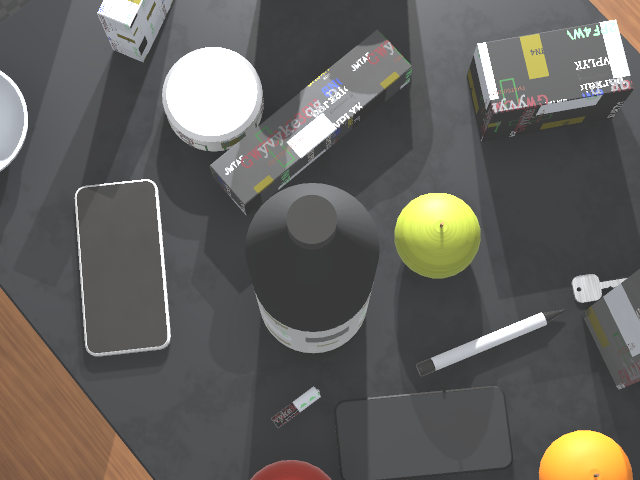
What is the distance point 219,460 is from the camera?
0.993m

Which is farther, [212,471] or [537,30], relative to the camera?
[537,30]

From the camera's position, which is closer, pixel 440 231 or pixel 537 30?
pixel 440 231

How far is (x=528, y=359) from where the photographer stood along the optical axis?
1012 mm

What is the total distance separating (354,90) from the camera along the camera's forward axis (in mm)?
1024

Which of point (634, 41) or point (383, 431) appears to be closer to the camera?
point (383, 431)

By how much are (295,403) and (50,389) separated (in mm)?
881

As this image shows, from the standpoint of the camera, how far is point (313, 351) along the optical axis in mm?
962

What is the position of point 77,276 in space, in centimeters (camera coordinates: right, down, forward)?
(-20.5, 3.1, 102.7)

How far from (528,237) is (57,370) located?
96.4 cm

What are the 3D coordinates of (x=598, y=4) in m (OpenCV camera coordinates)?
(0.440, -0.372, 1.921)

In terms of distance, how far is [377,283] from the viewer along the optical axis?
1.026m

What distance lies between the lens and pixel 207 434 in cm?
99.8

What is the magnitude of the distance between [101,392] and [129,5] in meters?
0.319

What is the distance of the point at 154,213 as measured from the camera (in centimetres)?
103.1

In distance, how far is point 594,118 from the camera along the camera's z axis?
1047 mm

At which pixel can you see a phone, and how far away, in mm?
(122, 268), 1020 mm

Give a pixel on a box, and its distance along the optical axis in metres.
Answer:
[311, 122], 1.018 metres

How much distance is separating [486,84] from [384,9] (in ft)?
0.479
